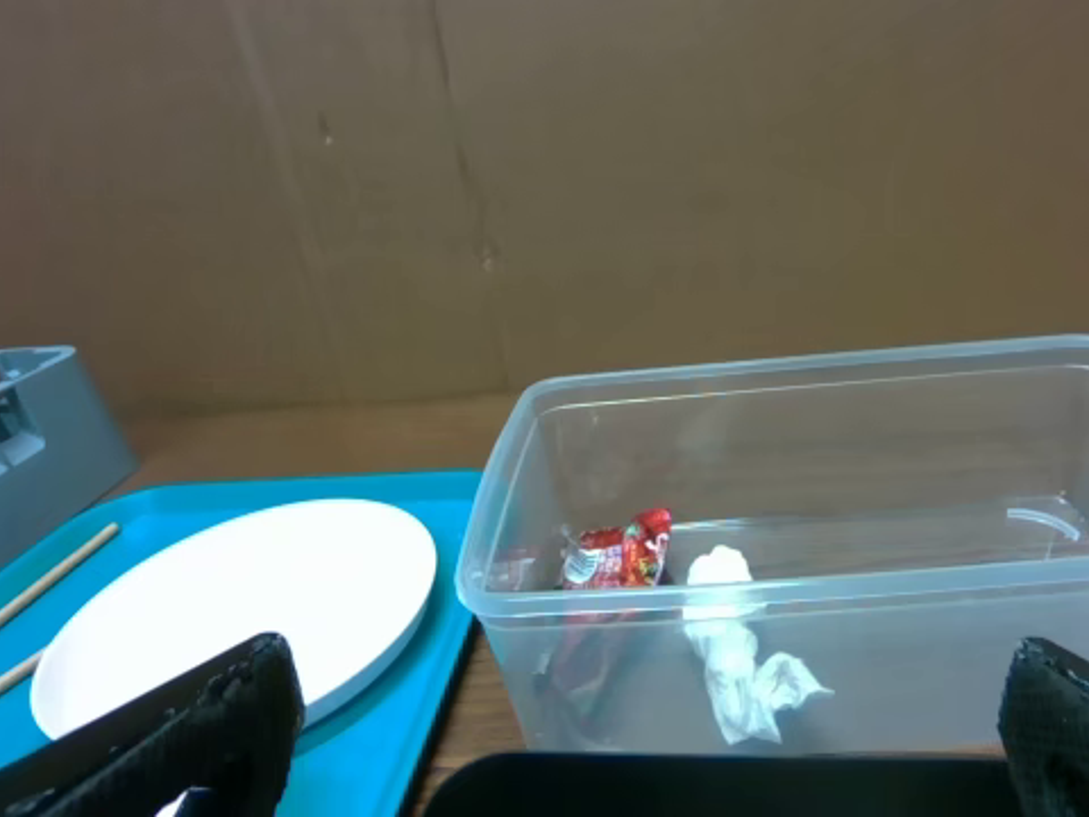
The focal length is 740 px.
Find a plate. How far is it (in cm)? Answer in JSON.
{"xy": [314, 570], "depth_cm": 42.5}
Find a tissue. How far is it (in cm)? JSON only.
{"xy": [767, 688], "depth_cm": 27.9}
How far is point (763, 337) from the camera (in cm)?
62.4
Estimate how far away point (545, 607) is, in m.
0.251
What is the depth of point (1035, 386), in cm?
40.4
